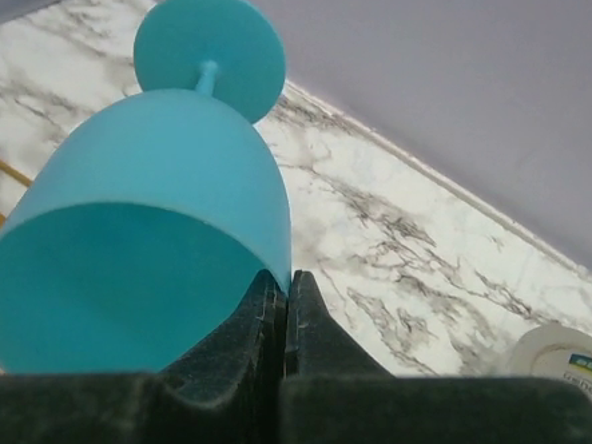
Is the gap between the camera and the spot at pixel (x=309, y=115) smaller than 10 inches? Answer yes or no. no
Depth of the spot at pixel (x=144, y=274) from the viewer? around 6.8 inches
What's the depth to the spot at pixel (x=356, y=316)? around 15.3 inches
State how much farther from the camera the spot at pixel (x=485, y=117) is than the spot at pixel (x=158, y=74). around 7.9 inches
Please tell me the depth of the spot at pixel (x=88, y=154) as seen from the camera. around 5.0 inches
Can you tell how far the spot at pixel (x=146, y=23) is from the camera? around 9.7 inches
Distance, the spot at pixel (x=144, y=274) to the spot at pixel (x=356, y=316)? around 9.5 inches
